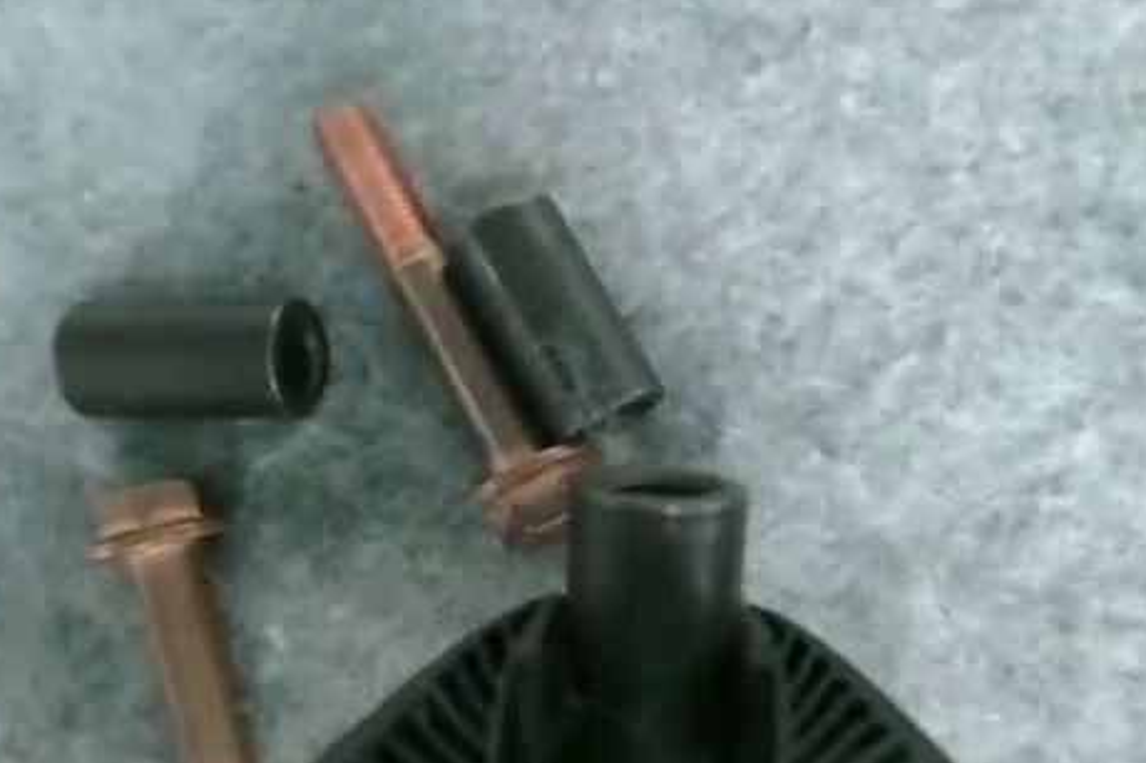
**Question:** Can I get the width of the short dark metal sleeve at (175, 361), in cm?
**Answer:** 1.7 cm

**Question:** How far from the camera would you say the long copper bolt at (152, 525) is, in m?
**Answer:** 0.159 m

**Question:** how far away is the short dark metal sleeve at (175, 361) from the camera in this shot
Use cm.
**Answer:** 16.0 cm

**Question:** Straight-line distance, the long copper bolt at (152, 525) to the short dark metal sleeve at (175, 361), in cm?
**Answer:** 2.3 cm

